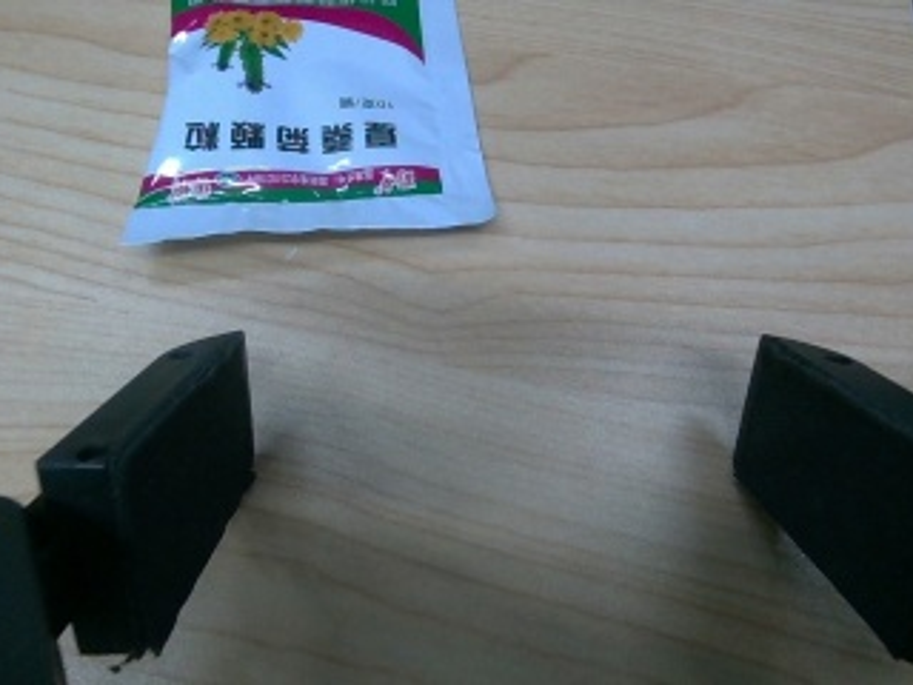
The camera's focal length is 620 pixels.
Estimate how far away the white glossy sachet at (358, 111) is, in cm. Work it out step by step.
Real size ≈ 6.6 cm
Opposite edges: (160, 122), (471, 106)
Apparent size = √((471 - 160)² + (122 - 106)²) = 311 px
Distance = focal length · real size / apparent size = 620 · 6.6 / 311 = 13.2 cm
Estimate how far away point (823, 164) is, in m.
0.13
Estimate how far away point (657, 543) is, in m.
0.10
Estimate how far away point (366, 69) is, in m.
0.14
